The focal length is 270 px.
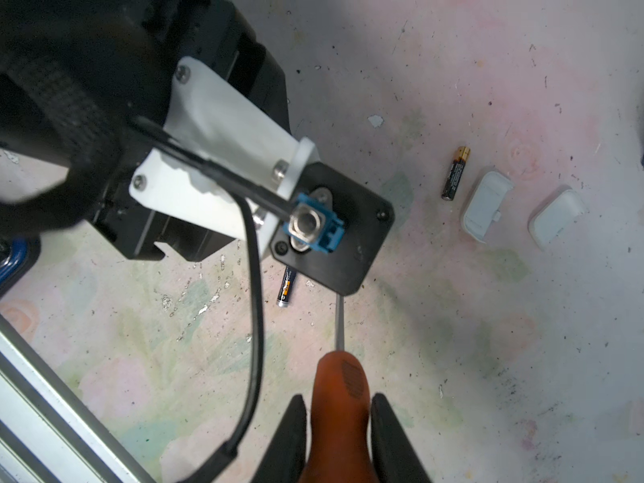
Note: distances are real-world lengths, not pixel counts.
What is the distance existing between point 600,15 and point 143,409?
1.682 ft

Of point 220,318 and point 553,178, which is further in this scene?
point 553,178

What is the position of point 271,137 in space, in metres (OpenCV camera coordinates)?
(-0.018, -0.034, 0.100)

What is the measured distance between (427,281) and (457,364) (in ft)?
0.252

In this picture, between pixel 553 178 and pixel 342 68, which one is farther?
pixel 553 178

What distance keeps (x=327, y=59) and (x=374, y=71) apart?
3.9 centimetres

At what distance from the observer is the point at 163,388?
0.697 ft

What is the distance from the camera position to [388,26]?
0.230 metres

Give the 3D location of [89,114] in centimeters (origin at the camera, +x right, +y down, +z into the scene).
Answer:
(-5.8, -2.9, 7.2)

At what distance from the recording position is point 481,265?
0.240 m

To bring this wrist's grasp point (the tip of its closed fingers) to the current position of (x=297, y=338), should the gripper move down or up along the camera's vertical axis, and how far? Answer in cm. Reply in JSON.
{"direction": "down", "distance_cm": 2.1}

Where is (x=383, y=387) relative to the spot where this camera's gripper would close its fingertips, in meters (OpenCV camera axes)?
(0.051, 0.065, 0.139)

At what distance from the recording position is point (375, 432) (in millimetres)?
75

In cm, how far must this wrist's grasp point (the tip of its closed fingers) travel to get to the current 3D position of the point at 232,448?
4.1

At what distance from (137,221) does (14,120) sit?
0.140 ft

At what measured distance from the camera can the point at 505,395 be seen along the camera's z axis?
24.3cm

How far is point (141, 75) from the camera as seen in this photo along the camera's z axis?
0.310 feet

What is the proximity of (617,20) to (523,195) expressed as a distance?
0.184m

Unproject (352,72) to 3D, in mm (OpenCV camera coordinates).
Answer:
(26, -129, 227)

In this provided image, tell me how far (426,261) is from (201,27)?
0.208 meters

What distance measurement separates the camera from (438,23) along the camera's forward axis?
23.5cm

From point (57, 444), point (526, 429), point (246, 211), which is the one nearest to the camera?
point (246, 211)

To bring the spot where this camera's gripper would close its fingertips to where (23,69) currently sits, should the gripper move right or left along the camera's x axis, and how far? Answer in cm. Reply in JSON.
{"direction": "left", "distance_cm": 7.4}

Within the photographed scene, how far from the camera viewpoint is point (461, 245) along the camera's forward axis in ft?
0.780

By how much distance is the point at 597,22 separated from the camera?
0.252 m

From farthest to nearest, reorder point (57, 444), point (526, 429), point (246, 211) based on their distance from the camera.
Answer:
point (526, 429) → point (57, 444) → point (246, 211)
